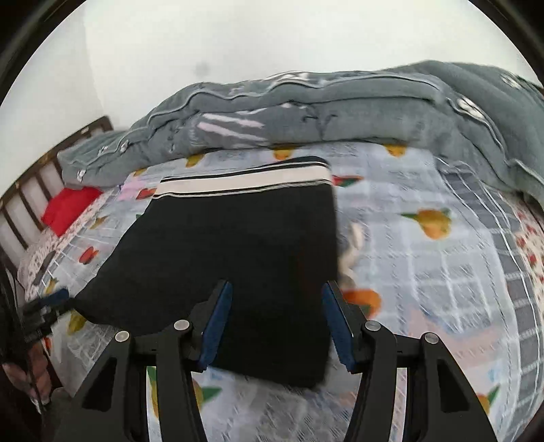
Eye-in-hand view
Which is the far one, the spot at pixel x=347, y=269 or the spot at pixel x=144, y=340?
spot at pixel x=347, y=269

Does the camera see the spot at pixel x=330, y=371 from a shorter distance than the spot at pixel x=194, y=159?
yes

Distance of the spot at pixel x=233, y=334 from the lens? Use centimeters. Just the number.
14.5

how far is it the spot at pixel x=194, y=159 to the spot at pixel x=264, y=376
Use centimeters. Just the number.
53.3

